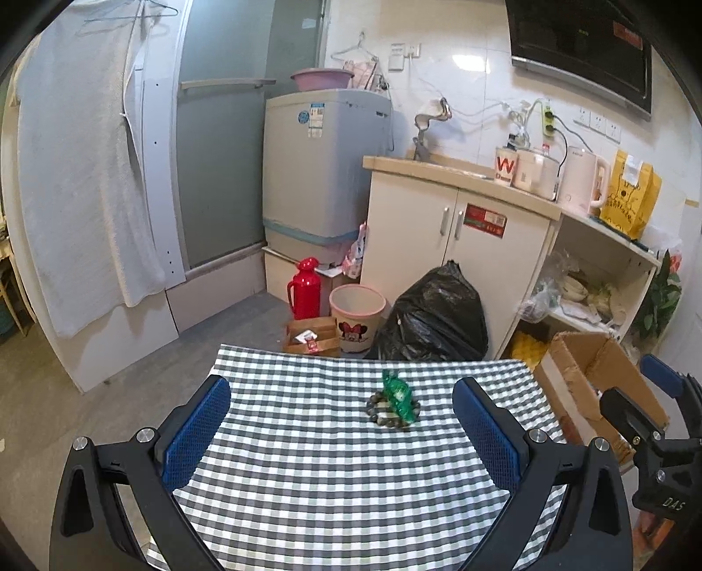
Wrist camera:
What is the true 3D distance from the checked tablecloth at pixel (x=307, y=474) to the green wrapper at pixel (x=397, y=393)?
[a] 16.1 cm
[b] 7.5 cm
[a] 16.1 cm
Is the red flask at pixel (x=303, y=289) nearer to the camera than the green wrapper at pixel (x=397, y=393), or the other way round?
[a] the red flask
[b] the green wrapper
[b] the green wrapper
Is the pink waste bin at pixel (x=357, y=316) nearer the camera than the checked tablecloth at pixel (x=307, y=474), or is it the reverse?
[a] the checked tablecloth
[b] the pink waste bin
[a] the checked tablecloth
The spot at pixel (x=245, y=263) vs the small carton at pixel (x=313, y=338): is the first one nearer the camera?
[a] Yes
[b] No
[b] No
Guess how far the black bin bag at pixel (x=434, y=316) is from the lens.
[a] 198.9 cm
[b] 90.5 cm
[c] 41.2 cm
[b] 90.5 cm
